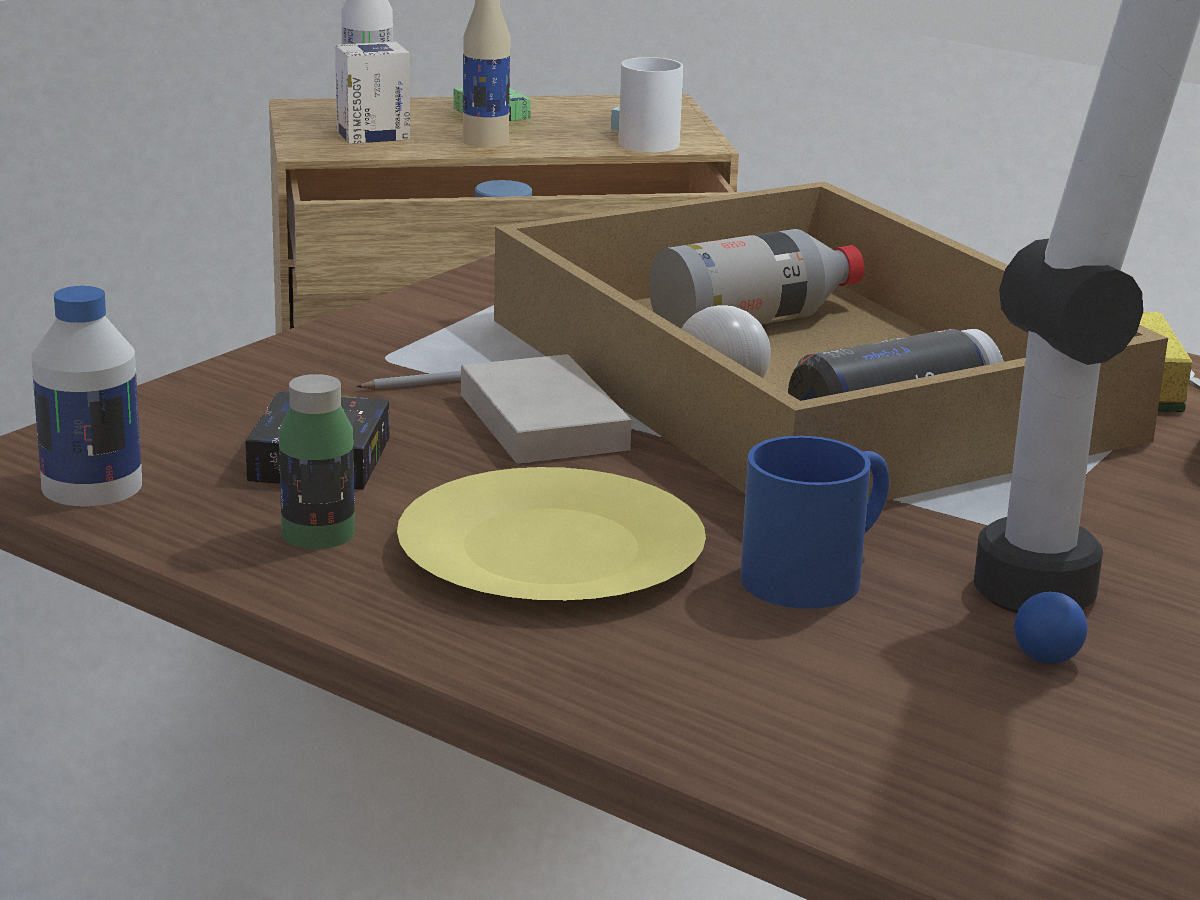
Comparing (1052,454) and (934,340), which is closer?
(1052,454)

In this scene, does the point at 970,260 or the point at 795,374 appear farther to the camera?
the point at 970,260

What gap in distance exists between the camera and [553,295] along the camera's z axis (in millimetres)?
1566

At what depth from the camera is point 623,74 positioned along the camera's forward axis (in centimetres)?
279.9

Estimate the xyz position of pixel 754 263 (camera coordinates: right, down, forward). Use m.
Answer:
(0.115, -0.138, 1.615)

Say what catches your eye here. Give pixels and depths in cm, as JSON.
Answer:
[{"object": "box", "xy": [545, 409], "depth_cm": 143.8}, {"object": "bottle", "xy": [751, 276], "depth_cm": 161.1}]

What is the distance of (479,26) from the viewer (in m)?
2.755

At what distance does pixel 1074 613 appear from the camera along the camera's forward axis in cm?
117.0

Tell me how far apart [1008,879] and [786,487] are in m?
0.290

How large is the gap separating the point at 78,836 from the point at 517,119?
110.7 cm

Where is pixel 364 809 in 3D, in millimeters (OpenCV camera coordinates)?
(-277, 423, 2562)

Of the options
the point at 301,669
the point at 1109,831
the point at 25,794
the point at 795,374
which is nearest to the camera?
the point at 1109,831

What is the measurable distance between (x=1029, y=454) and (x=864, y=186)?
387.2 centimetres

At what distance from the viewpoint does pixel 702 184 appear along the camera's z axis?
9.592 ft

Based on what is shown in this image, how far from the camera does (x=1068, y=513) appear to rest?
1227 millimetres

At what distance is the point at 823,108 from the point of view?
223.45 inches

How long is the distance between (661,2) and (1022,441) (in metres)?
5.794

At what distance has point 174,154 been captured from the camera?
5.089m
